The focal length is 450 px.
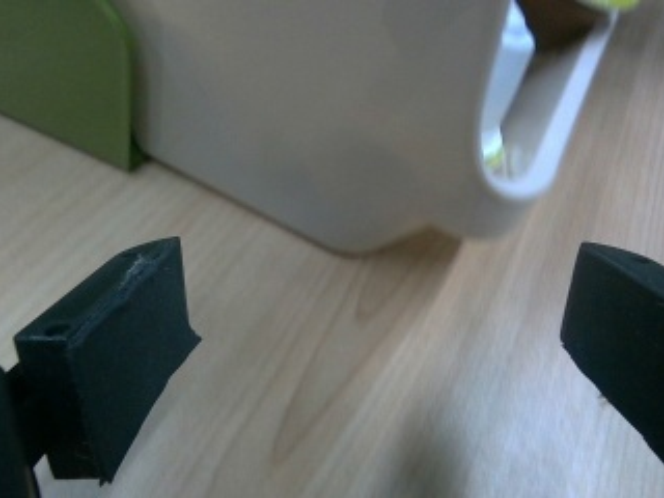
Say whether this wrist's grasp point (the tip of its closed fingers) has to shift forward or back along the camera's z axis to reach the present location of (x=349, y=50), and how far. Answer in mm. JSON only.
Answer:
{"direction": "back", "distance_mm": 19}

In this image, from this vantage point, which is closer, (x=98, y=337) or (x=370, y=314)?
(x=98, y=337)

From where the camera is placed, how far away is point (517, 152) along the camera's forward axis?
0.388 feet

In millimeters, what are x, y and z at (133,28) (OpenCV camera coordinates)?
(-55, -62, 125)

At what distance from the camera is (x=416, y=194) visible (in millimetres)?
117

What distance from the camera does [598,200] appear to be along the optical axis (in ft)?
0.595

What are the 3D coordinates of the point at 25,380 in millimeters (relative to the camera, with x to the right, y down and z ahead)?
(-43, 19, 64)

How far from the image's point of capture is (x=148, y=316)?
0.264ft

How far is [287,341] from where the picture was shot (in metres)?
0.143

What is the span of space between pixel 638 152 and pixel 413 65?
163 mm

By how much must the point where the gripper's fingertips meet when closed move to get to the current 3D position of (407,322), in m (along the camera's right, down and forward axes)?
(0.015, 0.017, 0.034)

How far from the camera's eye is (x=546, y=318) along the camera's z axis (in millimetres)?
150

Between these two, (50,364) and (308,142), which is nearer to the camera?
(50,364)

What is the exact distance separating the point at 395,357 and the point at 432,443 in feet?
0.087

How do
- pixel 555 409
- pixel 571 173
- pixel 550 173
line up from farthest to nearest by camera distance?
pixel 571 173 → pixel 555 409 → pixel 550 173

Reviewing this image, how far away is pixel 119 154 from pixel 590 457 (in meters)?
0.189

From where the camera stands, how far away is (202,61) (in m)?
0.122

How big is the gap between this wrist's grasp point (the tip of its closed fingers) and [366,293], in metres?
0.041

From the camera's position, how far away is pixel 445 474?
0.398 ft

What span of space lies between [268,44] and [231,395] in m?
0.096

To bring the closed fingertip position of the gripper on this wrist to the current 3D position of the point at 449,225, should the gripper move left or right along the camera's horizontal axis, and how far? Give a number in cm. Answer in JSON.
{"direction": "right", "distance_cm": 2.1}

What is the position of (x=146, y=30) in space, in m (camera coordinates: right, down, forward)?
(-0.051, -0.060, 0.124)

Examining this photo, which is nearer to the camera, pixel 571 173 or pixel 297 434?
pixel 297 434

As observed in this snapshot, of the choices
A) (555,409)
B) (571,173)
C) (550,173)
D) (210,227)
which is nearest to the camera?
(550,173)

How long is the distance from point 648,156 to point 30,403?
23.5cm

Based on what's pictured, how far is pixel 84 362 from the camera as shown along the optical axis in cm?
6.4

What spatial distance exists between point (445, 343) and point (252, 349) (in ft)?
0.201
